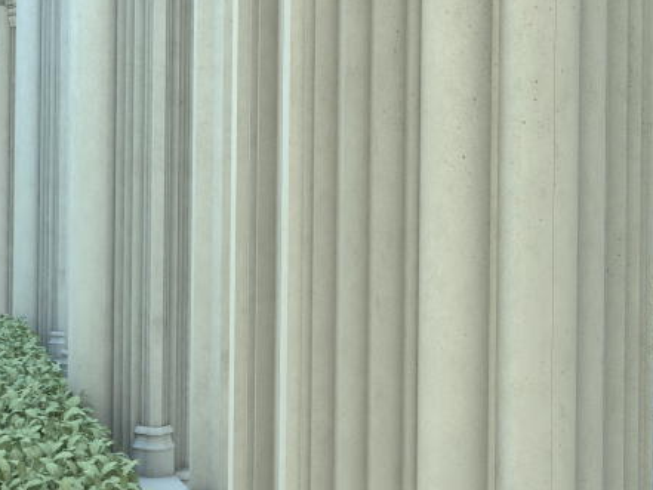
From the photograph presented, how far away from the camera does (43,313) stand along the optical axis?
33.7ft

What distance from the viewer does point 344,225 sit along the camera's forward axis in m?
2.22

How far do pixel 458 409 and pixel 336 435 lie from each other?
227 mm

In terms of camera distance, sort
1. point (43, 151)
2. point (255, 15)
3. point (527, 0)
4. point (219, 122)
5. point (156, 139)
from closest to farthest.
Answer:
1. point (527, 0)
2. point (255, 15)
3. point (219, 122)
4. point (156, 139)
5. point (43, 151)

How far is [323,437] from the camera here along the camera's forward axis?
7.42 ft

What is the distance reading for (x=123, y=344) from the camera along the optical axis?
585cm

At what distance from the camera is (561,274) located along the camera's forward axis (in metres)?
2.09

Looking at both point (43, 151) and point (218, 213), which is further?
point (43, 151)

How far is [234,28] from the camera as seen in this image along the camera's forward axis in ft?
8.79

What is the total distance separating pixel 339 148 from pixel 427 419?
0.48 meters

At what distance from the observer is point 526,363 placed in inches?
82.2

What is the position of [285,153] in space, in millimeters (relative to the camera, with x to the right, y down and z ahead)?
(-73, -161, 2290)

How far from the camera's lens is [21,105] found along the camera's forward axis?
10294 millimetres

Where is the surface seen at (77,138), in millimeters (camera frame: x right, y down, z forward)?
(-1131, -485, 5904)

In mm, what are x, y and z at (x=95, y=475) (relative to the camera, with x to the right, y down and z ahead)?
(-705, 704, 3995)

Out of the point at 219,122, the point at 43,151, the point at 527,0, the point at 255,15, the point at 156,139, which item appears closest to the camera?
the point at 527,0

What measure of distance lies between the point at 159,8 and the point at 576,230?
12.8ft

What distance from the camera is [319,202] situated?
7.37ft

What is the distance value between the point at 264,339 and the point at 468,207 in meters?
0.67

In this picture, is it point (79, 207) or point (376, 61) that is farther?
point (79, 207)

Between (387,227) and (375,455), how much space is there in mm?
381

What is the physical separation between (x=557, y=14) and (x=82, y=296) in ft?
13.6

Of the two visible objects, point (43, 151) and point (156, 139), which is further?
point (43, 151)
